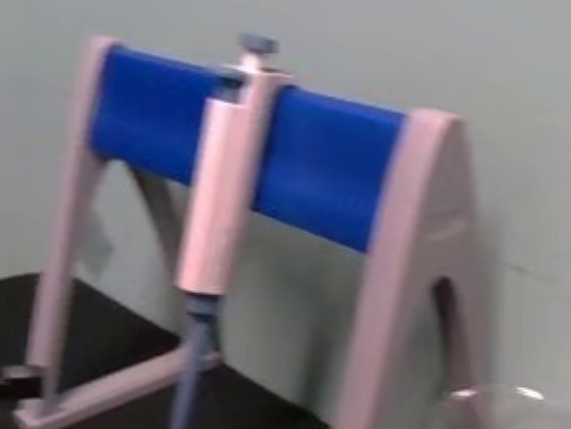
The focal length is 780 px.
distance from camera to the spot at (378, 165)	37.5 cm
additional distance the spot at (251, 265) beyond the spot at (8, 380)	22.8 cm
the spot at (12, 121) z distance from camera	90.2 cm
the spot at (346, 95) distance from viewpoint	51.5 cm
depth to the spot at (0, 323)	74.3 cm
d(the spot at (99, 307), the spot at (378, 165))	48.2 cm
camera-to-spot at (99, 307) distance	78.7 cm
